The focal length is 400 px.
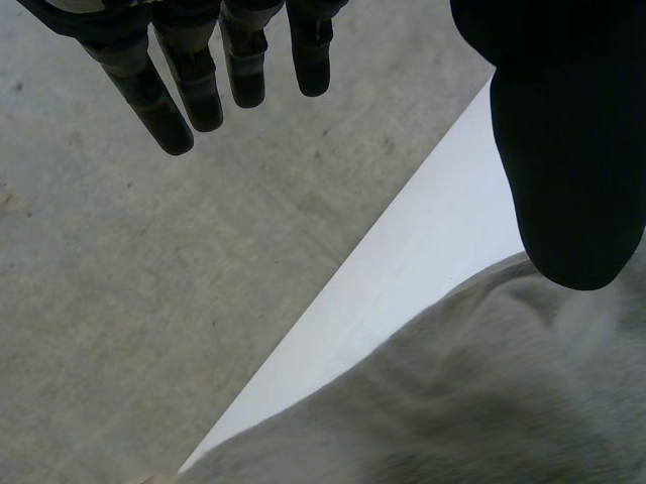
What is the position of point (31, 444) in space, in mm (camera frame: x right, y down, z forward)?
(-371, 253, 500)

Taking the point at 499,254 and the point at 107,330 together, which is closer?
the point at 499,254

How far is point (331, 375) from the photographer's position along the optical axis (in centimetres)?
44.3

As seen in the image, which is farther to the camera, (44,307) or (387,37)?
(387,37)

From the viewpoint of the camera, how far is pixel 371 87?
689 millimetres

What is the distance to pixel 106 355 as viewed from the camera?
531mm

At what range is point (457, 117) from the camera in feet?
2.504

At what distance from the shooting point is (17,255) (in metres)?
0.493

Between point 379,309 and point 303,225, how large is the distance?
22.3cm

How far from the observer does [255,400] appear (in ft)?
1.776

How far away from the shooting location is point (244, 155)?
23.74 inches

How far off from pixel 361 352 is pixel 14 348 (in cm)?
43.4

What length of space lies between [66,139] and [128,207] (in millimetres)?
113

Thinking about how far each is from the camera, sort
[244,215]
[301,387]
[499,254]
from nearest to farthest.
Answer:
[499,254] < [301,387] < [244,215]

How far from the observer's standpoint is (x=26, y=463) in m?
0.498

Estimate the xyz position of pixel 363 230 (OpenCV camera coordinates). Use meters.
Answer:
(0.068, -0.026, 0.680)

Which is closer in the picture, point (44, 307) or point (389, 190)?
point (44, 307)

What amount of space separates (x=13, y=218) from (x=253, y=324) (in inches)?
13.43

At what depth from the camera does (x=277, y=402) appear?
49.3cm

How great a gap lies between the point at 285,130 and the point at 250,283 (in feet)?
0.811

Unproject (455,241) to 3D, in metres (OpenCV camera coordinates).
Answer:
(0.149, -0.004, 0.448)

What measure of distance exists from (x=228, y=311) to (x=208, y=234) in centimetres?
11.8

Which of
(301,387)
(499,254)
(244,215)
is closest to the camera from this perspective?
(499,254)
